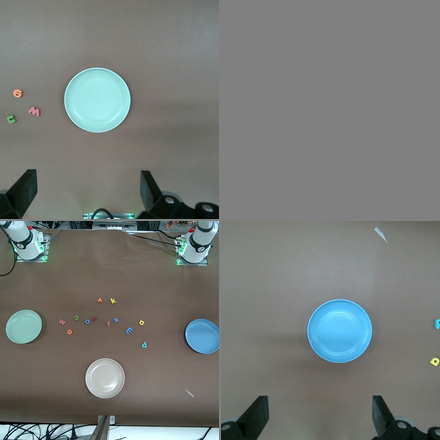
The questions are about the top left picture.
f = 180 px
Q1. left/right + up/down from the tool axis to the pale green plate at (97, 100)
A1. Move 0.0 cm right and 4.6 cm up to align with the pale green plate at (97, 100).

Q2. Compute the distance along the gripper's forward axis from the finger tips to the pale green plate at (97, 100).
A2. Estimated 39.6 cm.

